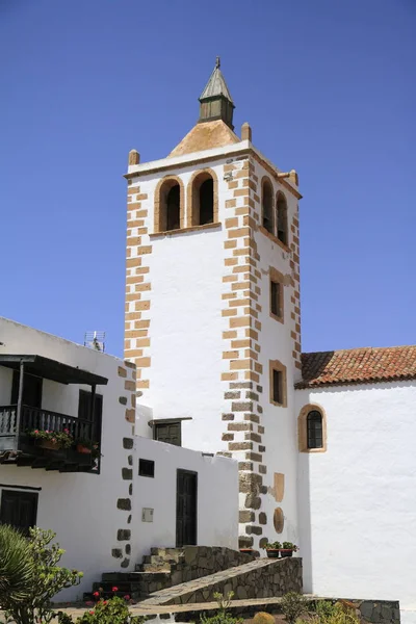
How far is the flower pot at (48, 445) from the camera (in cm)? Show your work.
Edges: (39, 444), (59, 445)
Physical size ≈ 35.4 cm
Size in pixels = sqrt((59 - 39)^2 + (445 - 444)^2) = 20 px
Focal length ≈ 890 px
Depth = focal length * physical size / size in pixels = 890 * 35.4 / 20 = 1575.3 cm
